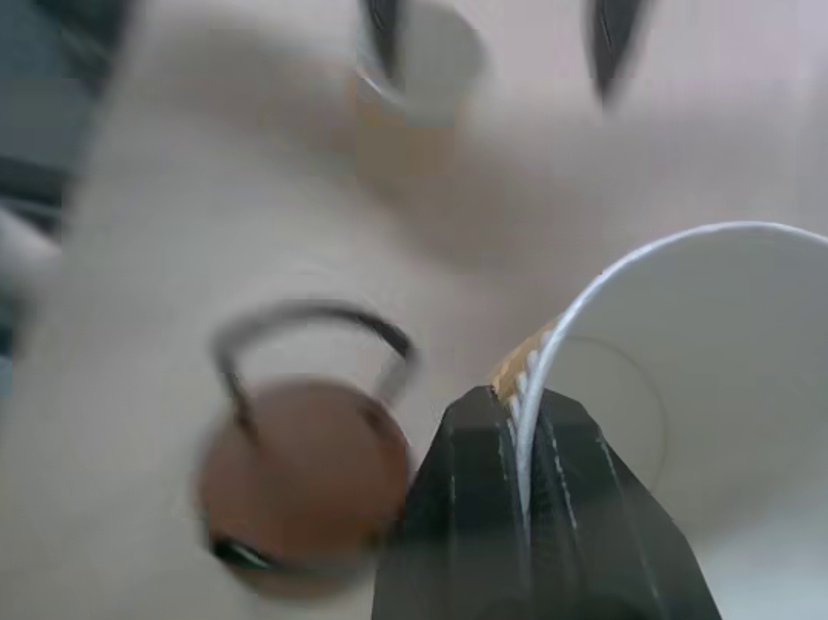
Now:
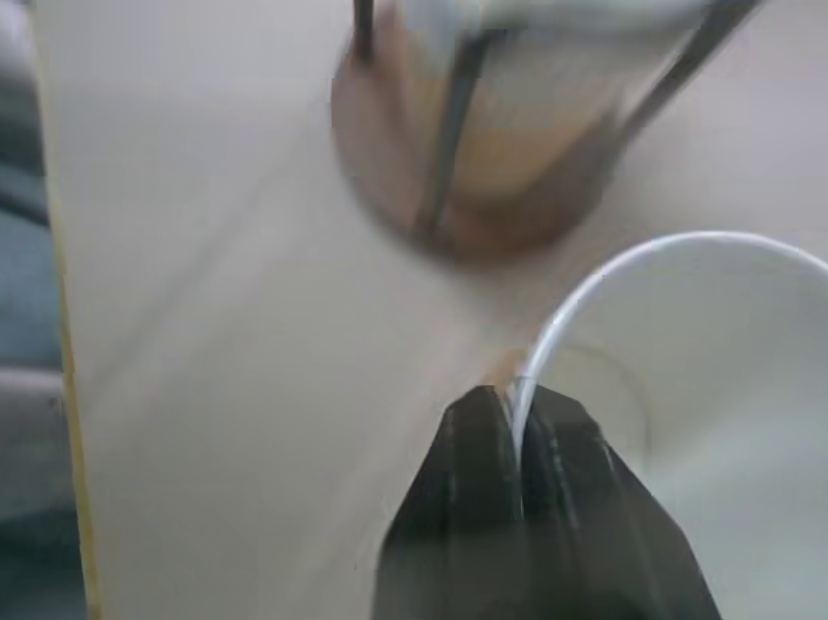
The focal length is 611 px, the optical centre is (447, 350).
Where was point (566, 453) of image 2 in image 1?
on the gripper
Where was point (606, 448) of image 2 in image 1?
on the gripper
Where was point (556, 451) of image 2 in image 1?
on the gripper
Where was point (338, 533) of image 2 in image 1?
out of view
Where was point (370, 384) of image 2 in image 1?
out of view
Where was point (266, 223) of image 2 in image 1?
[103, 544]
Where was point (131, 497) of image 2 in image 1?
out of view
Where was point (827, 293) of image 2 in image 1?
moved
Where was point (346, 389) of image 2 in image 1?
out of view
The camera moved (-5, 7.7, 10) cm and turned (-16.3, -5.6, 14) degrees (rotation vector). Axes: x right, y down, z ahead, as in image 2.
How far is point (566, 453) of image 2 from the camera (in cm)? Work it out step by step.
In image 1: it moves with the camera, so can't triangulate
Depth by eye ≈ 6.9 cm
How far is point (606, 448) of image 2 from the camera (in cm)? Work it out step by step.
In image 1: it moves with the camera, so can't triangulate
Depth by eye ≈ 7.1 cm
